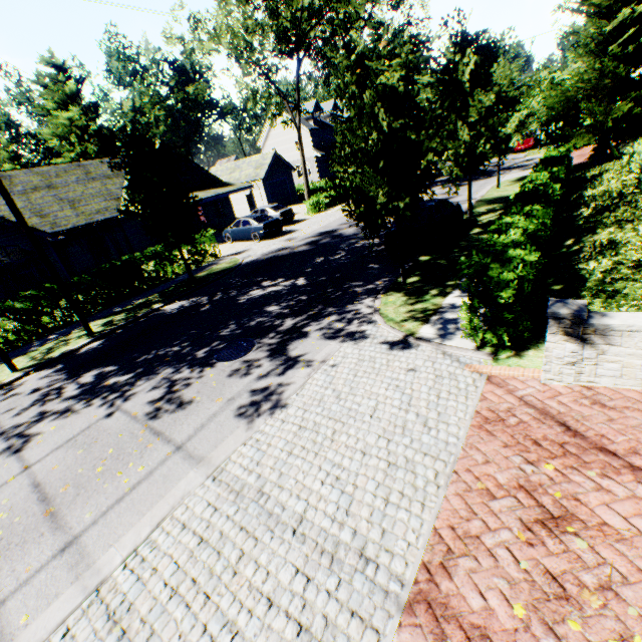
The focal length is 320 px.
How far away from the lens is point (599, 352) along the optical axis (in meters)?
4.59

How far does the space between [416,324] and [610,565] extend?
5.25 m

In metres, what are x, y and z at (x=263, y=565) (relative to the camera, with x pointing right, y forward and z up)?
(-0.68, 3.77, -2.87)

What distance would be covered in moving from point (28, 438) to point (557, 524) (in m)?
9.75

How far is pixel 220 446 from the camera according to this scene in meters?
5.65

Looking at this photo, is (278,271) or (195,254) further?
(195,254)

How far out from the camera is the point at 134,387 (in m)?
8.09

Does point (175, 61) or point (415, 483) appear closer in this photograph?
point (415, 483)

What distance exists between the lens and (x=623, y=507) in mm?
3344

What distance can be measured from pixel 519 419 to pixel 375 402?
219 centimetres

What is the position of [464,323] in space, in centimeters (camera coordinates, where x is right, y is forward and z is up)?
(302, 674, -5)

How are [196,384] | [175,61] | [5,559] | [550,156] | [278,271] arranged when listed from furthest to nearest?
1. [175,61]
2. [550,156]
3. [278,271]
4. [196,384]
5. [5,559]

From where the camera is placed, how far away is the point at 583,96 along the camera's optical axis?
1752 cm

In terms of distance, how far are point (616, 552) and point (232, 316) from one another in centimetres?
1005

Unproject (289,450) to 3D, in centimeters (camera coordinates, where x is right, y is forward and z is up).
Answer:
(-51, 519, -210)

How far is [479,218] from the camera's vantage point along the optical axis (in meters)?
14.9

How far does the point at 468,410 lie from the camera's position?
17.1 feet

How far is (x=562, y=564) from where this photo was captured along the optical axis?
122 inches

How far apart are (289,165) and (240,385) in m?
35.1

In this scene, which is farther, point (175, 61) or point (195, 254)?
point (175, 61)

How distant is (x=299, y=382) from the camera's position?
681 cm

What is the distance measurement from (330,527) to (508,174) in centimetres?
2824

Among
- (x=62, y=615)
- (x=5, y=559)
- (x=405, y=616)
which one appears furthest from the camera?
(x=5, y=559)
